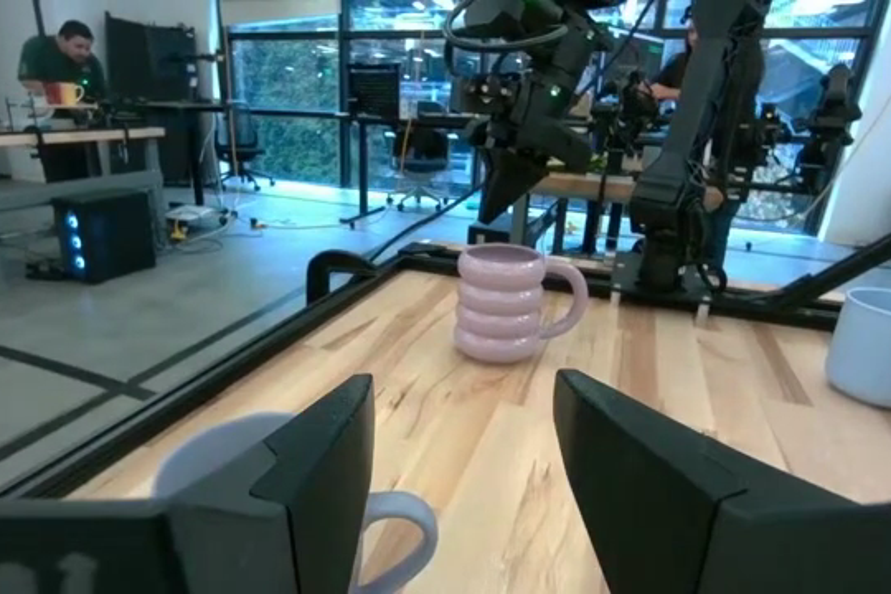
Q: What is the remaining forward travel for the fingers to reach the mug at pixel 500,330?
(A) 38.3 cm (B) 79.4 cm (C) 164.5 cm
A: (A)
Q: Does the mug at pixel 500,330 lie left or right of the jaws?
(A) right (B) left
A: (A)
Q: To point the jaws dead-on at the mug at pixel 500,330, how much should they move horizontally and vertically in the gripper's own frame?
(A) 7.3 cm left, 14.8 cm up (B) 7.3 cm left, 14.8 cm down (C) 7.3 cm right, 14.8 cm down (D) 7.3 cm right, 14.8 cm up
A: (C)
